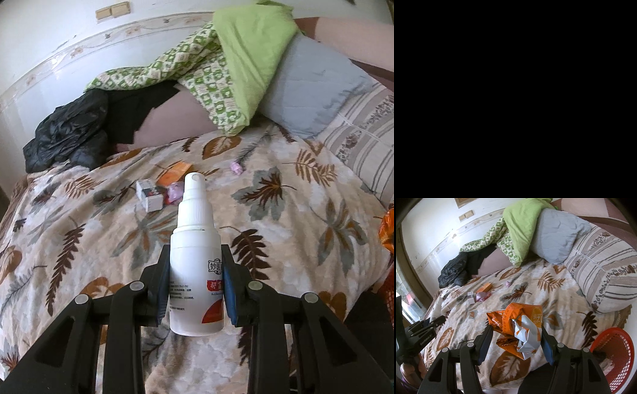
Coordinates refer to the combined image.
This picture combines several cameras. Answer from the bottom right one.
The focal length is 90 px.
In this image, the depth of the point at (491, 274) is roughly 70.9 cm.
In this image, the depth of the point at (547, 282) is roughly 37.9 cm.
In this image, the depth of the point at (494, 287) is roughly 51.7 cm.
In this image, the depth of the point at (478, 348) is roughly 7.3 cm.
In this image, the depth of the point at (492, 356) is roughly 22.9 cm.
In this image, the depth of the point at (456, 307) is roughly 47.7 cm.
